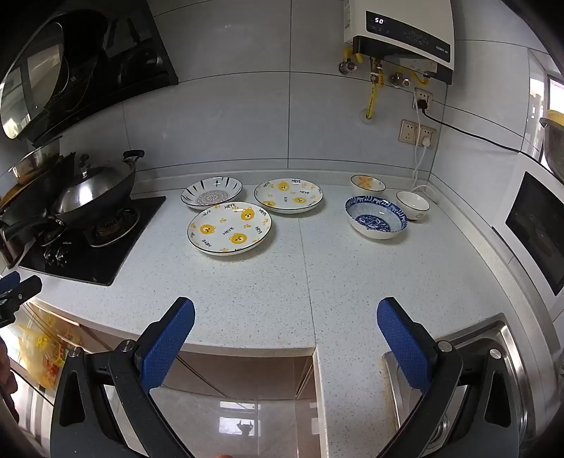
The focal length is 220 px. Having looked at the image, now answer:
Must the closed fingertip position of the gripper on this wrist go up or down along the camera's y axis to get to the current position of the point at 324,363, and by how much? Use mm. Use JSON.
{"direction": "down", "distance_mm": 167}

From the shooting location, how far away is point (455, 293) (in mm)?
392

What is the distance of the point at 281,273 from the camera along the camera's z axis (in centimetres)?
45.9

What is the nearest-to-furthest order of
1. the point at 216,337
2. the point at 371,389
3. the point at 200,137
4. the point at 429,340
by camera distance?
the point at 429,340 → the point at 371,389 → the point at 216,337 → the point at 200,137

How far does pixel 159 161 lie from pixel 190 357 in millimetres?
720

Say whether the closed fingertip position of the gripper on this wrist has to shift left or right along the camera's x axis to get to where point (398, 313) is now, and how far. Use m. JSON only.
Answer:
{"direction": "right", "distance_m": 0.054}

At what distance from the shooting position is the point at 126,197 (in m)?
0.542

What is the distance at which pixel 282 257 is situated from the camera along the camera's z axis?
1.628ft

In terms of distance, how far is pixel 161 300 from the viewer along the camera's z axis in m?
0.389

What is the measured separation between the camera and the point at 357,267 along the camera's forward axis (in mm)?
471

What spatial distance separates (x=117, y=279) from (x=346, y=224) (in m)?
0.636

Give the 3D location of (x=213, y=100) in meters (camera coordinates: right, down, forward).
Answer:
(-0.234, -0.465, 0.603)

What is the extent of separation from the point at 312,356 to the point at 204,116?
0.771 metres

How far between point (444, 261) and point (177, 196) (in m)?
0.919

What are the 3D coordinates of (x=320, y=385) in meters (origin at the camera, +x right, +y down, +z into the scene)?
(0.058, 0.230, 0.274)

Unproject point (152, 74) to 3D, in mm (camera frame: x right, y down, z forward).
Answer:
(-415, -519, 445)

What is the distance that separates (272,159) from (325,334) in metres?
0.626

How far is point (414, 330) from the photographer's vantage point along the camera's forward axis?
0.074m

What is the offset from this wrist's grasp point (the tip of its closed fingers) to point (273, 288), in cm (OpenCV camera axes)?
(-1.9, 6.6, 29.8)

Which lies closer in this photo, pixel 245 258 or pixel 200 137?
pixel 245 258

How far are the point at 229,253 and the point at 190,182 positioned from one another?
47.3 centimetres

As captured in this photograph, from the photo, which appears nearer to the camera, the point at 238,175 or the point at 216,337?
the point at 216,337

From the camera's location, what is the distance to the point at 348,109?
0.639 m

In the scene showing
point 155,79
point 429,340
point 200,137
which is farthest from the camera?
point 200,137

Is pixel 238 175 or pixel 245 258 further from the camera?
pixel 238 175

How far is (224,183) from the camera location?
0.756 m

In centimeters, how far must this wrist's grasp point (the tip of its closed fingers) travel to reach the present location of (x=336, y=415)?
26.0
